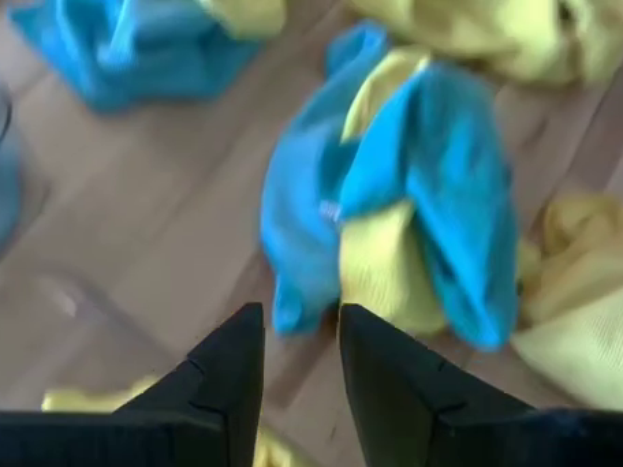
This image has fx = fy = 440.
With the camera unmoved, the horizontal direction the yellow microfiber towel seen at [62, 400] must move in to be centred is right.
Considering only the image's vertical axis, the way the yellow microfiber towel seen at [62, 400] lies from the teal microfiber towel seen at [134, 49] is down.
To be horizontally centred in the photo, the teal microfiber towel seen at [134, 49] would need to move right.
